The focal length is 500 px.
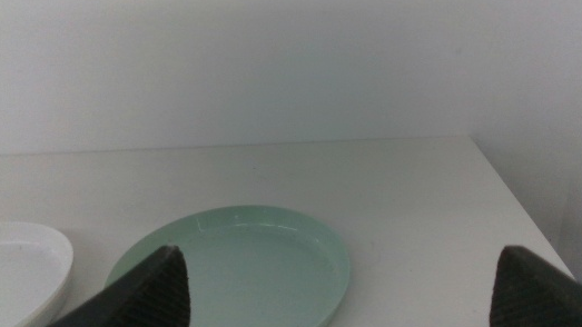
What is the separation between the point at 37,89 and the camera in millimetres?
638

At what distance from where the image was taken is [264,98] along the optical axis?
25.15 inches

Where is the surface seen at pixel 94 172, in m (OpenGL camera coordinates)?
(-0.231, -0.011, -0.607)

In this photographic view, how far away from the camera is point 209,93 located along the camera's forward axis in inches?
25.08

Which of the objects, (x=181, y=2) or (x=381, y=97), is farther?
(x=381, y=97)

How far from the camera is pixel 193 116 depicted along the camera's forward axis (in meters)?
0.652

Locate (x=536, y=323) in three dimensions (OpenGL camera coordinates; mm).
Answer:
(47, -31, -97)

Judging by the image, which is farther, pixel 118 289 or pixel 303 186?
pixel 303 186

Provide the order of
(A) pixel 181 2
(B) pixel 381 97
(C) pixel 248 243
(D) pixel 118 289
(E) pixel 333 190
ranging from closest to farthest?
1. (D) pixel 118 289
2. (C) pixel 248 243
3. (E) pixel 333 190
4. (A) pixel 181 2
5. (B) pixel 381 97

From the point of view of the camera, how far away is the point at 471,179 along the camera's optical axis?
21.71 inches

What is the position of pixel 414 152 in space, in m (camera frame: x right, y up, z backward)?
(0.153, 0.013, -0.617)

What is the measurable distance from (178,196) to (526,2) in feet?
1.506

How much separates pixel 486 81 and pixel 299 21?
0.811 ft

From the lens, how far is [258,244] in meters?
0.454

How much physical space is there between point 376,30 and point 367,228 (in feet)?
0.836

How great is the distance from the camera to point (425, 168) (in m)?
0.580

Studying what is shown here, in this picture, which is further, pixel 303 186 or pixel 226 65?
pixel 226 65

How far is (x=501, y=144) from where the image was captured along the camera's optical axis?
662 millimetres

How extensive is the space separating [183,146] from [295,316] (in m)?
0.355

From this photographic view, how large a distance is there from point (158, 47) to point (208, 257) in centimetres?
29.3

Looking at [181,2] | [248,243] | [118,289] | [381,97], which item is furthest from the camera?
[381,97]

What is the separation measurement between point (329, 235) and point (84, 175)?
321mm

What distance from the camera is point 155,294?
99mm
